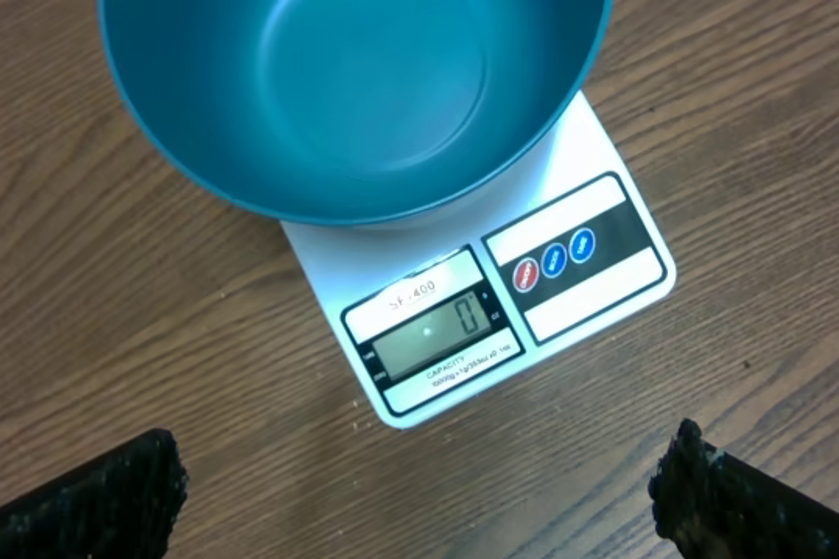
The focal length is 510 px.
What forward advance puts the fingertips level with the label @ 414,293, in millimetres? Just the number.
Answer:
135
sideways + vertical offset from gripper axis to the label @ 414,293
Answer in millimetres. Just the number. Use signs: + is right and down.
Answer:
[-6, 35]
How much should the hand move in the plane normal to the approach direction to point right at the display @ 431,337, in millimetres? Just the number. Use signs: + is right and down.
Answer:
[2, 53]
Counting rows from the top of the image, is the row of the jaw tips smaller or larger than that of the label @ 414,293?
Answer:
larger
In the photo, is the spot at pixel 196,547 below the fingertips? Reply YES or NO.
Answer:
YES
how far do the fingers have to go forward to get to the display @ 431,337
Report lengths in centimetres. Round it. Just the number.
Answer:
13
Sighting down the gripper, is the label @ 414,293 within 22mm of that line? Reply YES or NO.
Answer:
NO
